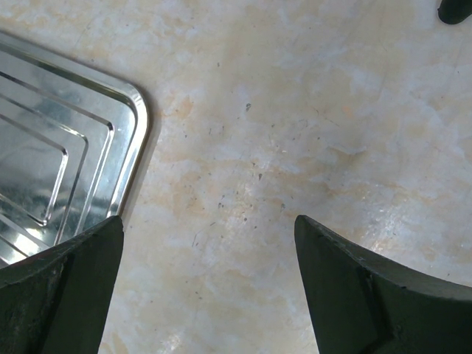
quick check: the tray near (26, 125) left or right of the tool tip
left
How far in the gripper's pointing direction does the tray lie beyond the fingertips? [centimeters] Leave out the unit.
18.5
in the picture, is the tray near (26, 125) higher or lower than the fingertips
higher
